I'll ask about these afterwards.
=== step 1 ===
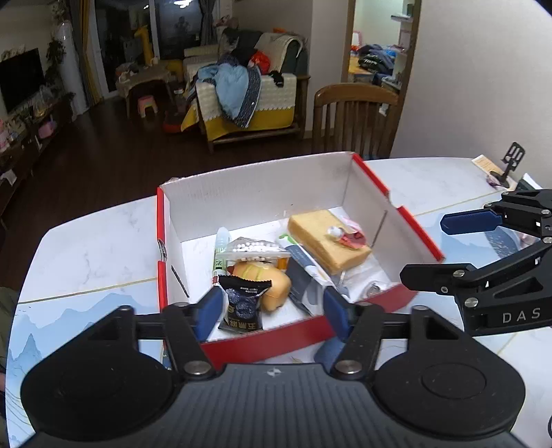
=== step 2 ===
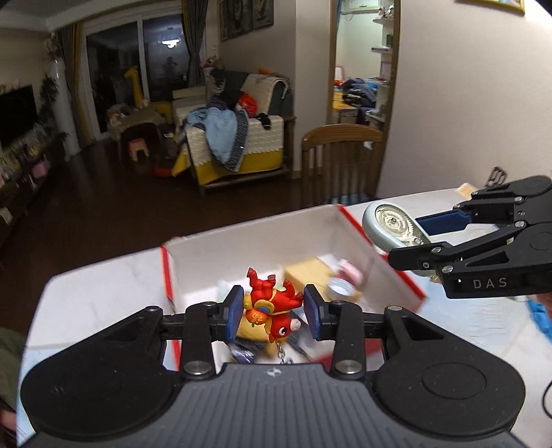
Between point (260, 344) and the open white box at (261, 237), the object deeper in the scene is the open white box at (261, 237).
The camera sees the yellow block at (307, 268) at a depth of 15.2 in.
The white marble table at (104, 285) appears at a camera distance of 15.6 in.
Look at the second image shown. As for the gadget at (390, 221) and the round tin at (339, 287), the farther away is the round tin.
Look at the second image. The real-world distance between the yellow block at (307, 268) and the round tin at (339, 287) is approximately 2.6 in.
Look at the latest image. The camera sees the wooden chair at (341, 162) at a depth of 46.7 in.
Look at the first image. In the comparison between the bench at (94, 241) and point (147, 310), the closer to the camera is point (147, 310).
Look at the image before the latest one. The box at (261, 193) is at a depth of 14.2 in.
